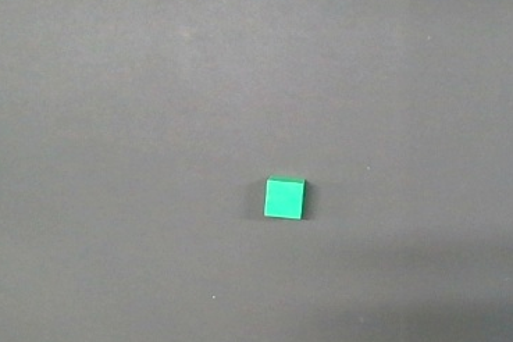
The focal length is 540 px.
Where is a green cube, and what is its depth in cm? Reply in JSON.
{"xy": [284, 202], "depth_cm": 54.2}
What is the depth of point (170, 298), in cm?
57.8
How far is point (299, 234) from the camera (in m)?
0.559
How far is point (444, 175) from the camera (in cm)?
54.2
